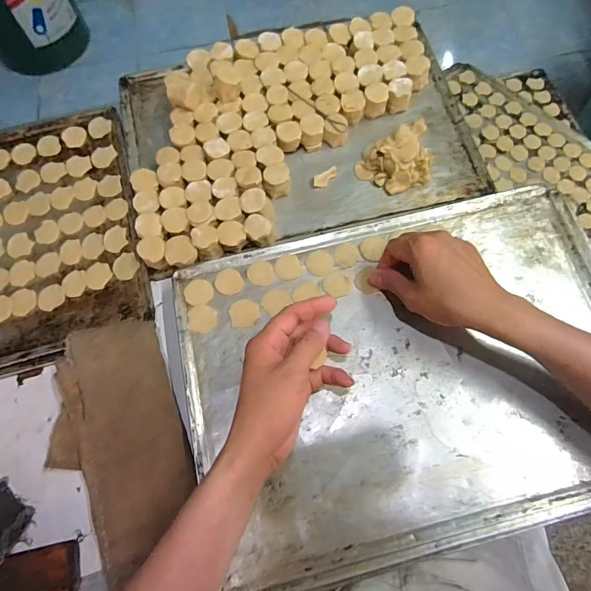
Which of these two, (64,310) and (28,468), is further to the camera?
(64,310)

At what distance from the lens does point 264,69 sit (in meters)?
0.567

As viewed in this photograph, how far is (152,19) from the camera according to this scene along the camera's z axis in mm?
1902

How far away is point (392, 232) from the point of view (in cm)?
46.0

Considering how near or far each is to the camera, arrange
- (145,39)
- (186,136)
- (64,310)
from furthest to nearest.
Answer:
(145,39) → (186,136) → (64,310)

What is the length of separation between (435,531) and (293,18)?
220.8 cm

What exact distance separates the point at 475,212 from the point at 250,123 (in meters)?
0.307

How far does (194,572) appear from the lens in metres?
0.284

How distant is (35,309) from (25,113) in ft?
5.806

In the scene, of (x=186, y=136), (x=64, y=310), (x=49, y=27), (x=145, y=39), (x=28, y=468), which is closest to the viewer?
(x=28, y=468)

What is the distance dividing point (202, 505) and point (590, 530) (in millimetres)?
1213

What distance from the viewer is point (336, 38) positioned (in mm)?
578

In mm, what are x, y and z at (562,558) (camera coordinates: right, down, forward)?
(720, 707, 979)

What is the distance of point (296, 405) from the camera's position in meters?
0.316

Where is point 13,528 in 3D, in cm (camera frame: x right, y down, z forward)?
(-27.7, 23.1, 39.7)

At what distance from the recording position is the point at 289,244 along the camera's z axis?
472mm

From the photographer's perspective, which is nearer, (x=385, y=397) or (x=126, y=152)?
(x=385, y=397)

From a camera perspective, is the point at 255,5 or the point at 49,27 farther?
the point at 255,5

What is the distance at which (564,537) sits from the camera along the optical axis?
0.993 metres

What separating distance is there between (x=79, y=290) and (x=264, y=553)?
1.189 ft

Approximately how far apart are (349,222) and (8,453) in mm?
464

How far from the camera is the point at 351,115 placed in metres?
0.545

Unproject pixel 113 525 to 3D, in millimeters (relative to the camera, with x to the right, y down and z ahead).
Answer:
(-177, 225, 386)
